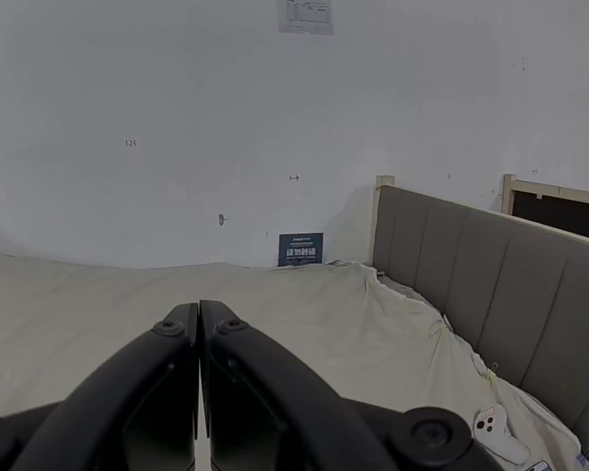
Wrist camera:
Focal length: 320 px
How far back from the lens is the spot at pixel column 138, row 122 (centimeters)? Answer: 100 centimeters.
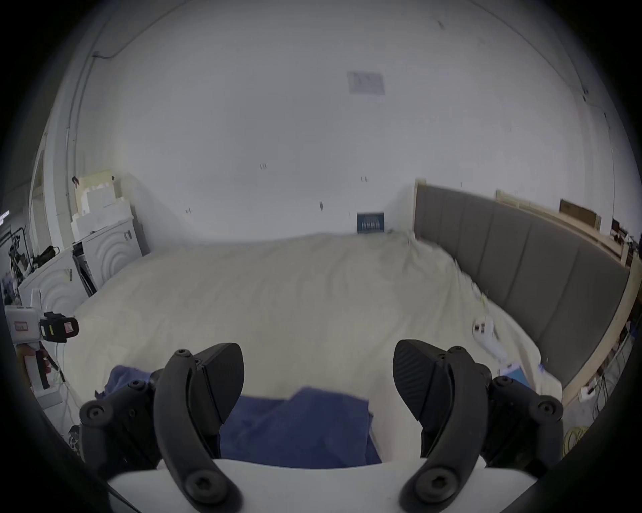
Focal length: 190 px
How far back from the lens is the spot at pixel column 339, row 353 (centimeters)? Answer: 39 centimeters.
